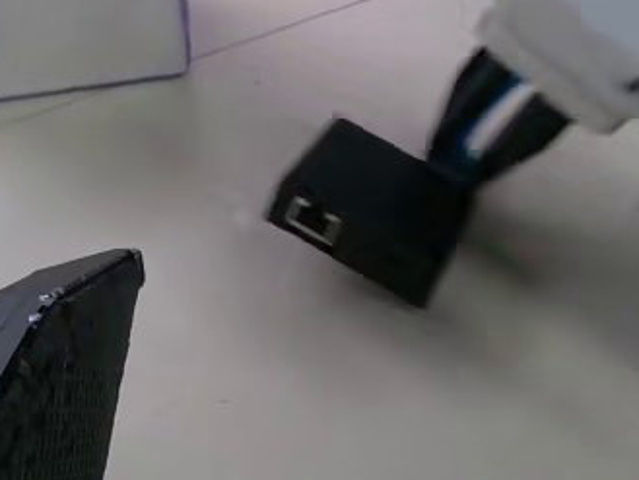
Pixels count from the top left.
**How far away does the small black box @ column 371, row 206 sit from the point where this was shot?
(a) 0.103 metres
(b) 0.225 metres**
b

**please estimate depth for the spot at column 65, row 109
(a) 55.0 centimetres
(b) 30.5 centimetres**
b

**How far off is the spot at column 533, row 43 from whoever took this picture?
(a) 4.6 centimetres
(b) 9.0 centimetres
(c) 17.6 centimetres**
c

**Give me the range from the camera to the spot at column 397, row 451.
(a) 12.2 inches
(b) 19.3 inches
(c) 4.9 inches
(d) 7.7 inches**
d

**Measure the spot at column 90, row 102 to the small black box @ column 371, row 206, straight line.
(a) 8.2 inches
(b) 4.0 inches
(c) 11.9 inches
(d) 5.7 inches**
d

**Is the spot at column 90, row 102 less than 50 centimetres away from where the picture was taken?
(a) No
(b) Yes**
b

